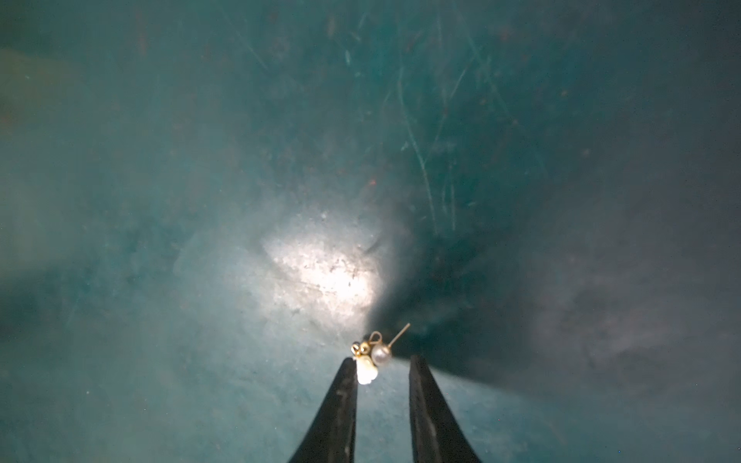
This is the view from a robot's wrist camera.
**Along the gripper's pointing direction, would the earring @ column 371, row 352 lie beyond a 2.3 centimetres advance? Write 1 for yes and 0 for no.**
0

